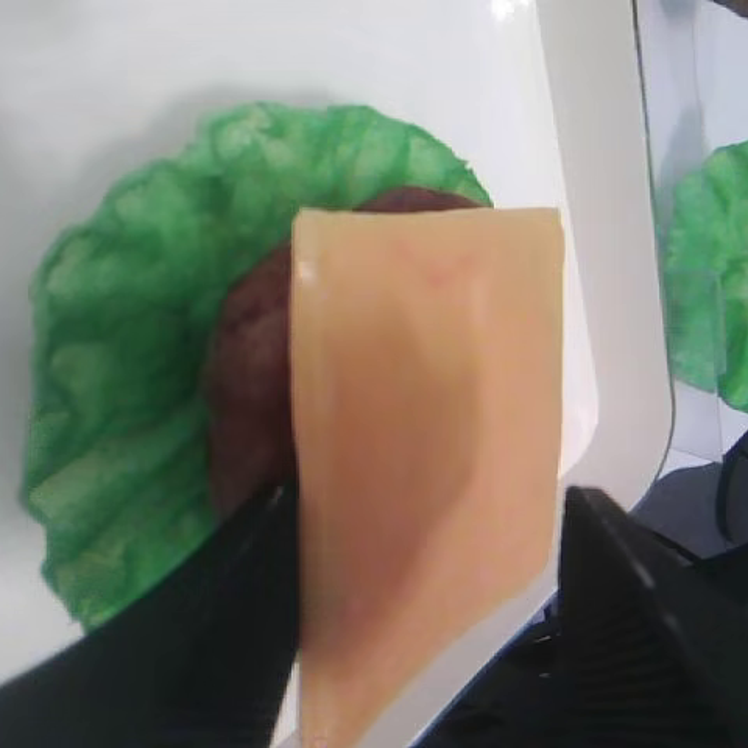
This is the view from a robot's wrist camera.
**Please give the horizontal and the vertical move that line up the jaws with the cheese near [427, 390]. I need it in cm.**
left: 0.1 cm / up: 1.4 cm

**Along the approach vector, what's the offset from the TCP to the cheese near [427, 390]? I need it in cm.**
1.7 cm

